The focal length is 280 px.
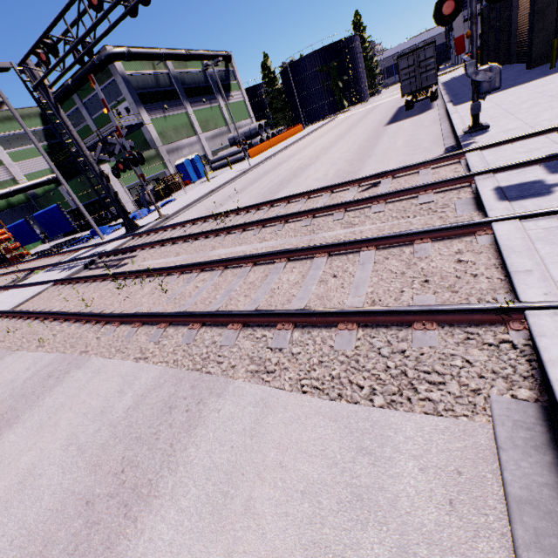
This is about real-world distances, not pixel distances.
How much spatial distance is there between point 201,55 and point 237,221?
40541 mm

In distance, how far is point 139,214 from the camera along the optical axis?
20594 mm

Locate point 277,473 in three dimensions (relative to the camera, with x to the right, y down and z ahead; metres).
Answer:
(-0.01, 1.81, 2.59)

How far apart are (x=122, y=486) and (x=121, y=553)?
2.17 ft

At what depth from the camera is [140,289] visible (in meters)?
7.99

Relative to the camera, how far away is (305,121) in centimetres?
6525

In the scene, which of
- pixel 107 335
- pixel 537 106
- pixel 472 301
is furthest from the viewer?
pixel 537 106

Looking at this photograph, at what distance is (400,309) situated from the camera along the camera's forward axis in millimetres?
3320

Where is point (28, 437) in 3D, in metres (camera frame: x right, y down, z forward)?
(-3.87, 2.44, 4.30)

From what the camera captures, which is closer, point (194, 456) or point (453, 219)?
point (194, 456)

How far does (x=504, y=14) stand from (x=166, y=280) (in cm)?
3261

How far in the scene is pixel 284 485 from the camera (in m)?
2.49

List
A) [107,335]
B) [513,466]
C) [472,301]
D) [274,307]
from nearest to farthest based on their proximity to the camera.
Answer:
[513,466] → [472,301] → [274,307] → [107,335]

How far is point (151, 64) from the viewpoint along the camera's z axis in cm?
3322

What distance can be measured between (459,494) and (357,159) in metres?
13.6

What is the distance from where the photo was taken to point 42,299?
10906 mm

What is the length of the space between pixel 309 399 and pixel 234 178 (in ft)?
75.4

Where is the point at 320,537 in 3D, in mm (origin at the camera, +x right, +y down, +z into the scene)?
(312, 1945, 2100)

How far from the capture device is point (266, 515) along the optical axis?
2.34 m

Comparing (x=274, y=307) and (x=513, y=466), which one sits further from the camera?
(x=274, y=307)

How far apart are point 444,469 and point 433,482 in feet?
0.44

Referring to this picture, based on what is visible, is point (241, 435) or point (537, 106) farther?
point (537, 106)

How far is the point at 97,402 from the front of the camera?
4438 millimetres
